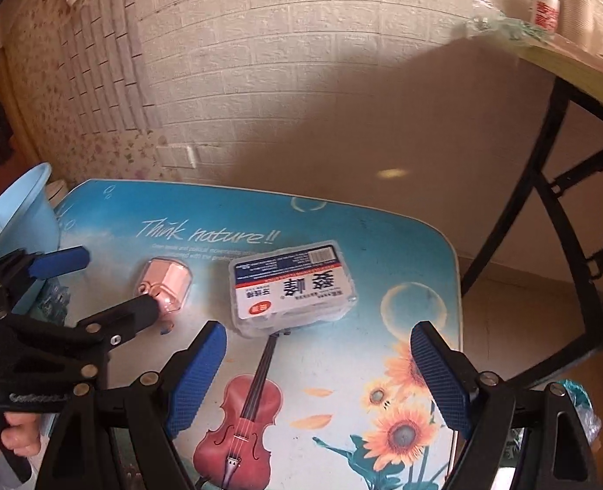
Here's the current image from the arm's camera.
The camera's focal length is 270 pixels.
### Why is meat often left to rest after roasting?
Resting lets the juices settle back through the meat, so less is lost when it's cut.

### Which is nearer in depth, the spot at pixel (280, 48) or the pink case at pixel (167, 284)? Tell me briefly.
The pink case at pixel (167, 284) is in front.

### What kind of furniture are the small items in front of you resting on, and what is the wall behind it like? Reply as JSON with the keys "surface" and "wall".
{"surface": "table with a printed top", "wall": "white brick-patterned"}

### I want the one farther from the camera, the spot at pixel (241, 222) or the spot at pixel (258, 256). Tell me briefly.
The spot at pixel (241, 222) is further.

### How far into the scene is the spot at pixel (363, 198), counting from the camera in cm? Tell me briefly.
That's 74.8cm.

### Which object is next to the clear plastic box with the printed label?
A small shiny pink object is next to it, on its left.

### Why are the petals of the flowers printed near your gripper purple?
They aren't purple; the printed flowers have orange-yellow petals.

